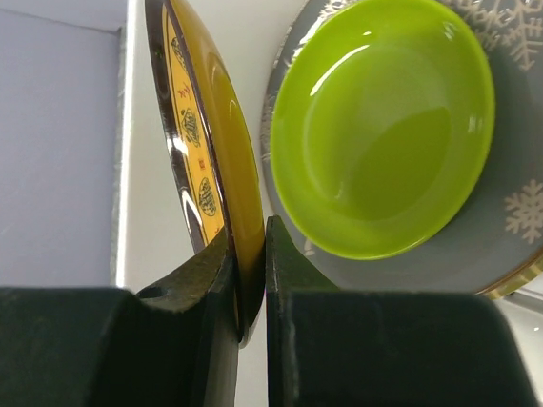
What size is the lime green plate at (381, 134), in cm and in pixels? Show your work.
Actual size: about 14.5 cm
Edges: (321, 246), (442, 4)
Apparent size = sqrt((442 - 321)^2 + (246 - 4)^2) = 271 px
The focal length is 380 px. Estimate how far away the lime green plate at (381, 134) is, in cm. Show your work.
Distance = focal length * actual size / apparent size = 380 * 14.5 / 271 = 20.3 cm
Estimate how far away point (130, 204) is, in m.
0.249
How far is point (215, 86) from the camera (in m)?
0.109
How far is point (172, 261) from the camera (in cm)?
27.1
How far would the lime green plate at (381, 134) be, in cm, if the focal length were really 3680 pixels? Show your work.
Distance = focal length * actual size / apparent size = 3680 * 14.5 / 271 = 196.9 cm
